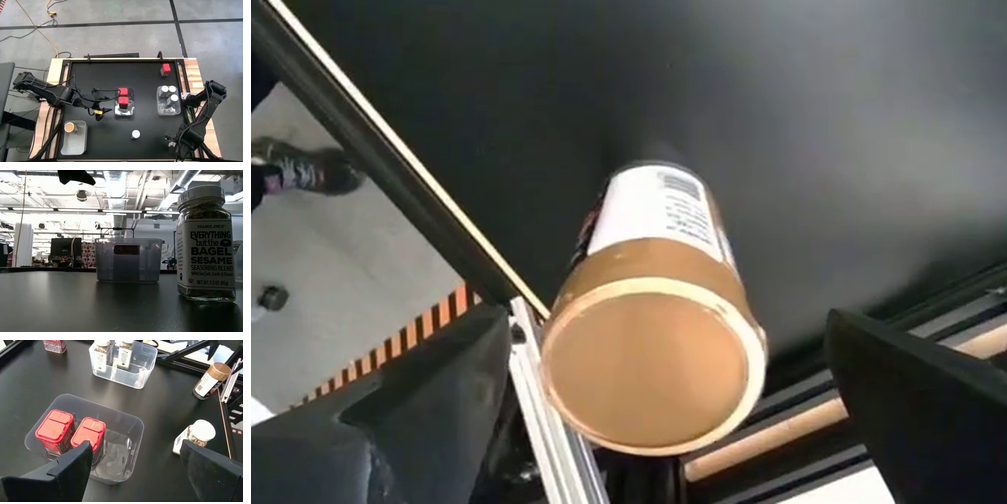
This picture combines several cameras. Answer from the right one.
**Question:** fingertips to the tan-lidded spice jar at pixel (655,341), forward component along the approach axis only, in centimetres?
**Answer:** 1.0 centimetres

